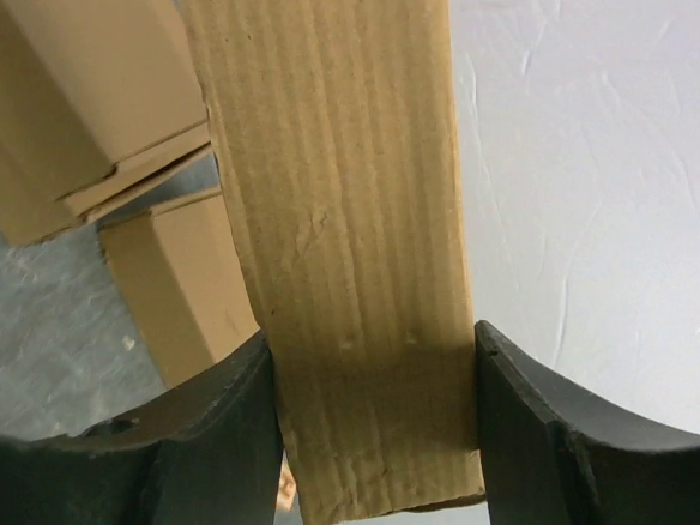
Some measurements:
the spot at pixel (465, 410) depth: 4.8 inches
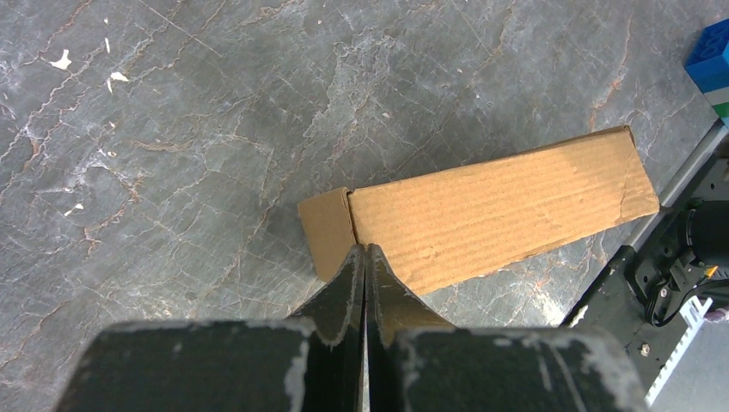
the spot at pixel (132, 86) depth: 7.9 inches
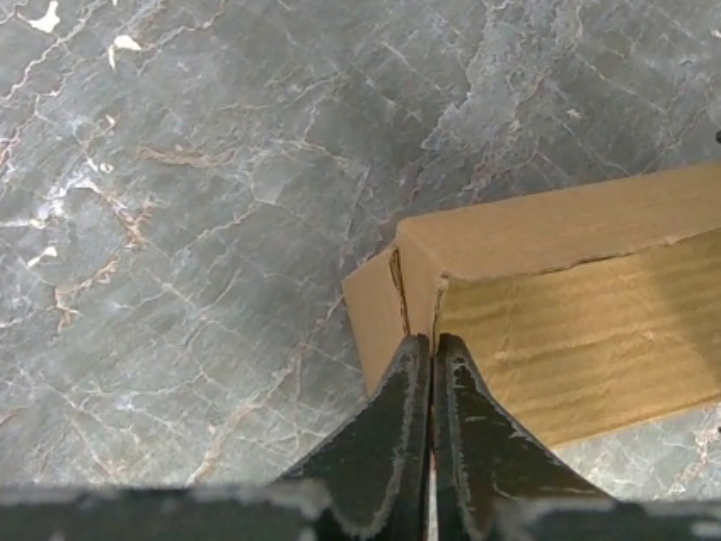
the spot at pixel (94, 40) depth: 9.9 inches
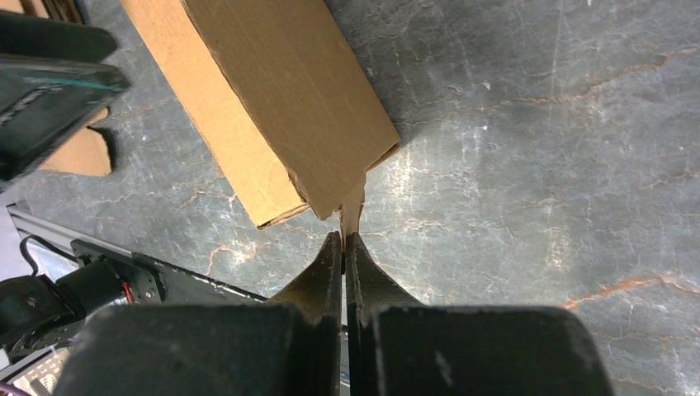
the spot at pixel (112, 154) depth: 16.2 inches
